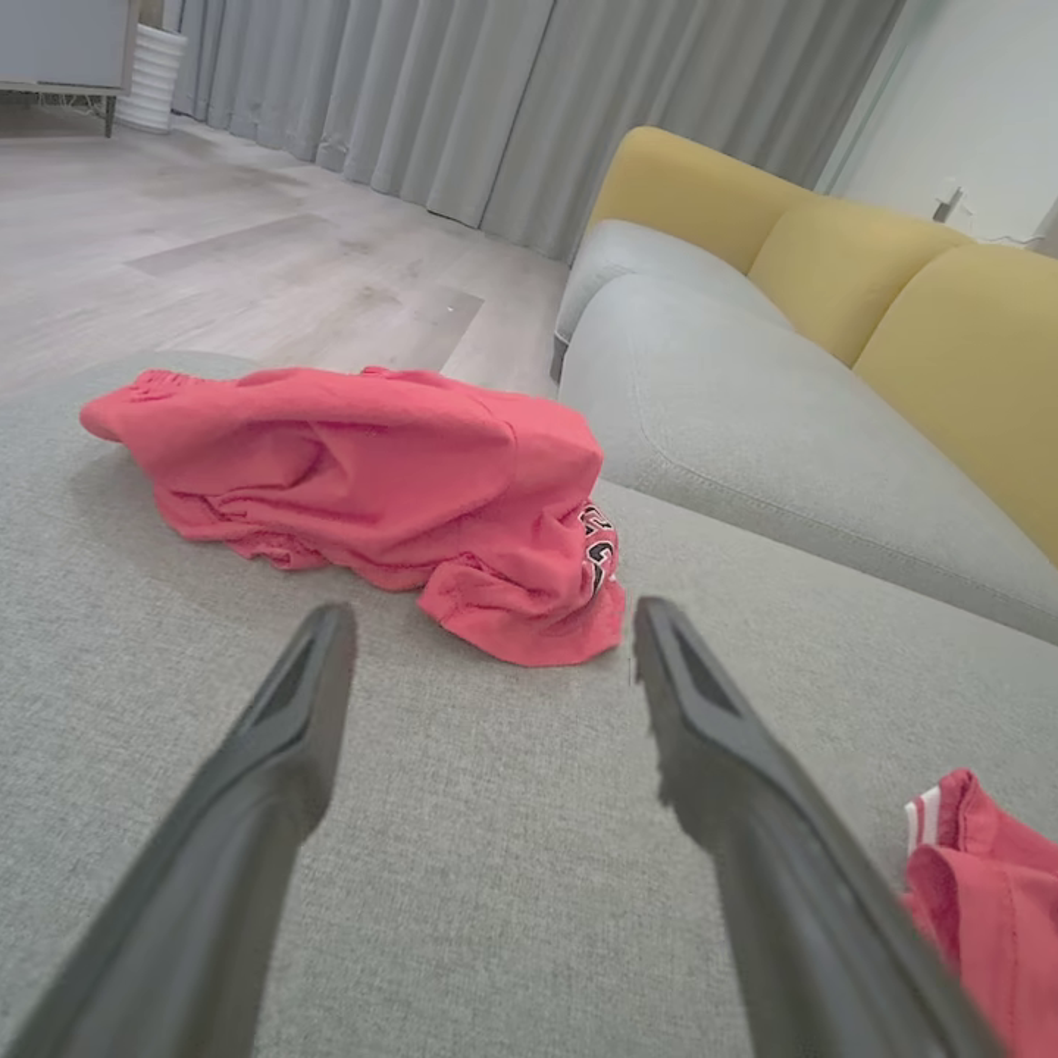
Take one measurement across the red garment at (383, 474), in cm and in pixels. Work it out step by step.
Actual span ≈ 23.4 cm
Opposite edges: (137, 380), (616, 564)
Span in pixels = √((616 - 137)² + (564 - 380)²) = 513 px
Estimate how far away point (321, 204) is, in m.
2.806
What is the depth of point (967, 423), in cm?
115.8
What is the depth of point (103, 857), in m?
0.185
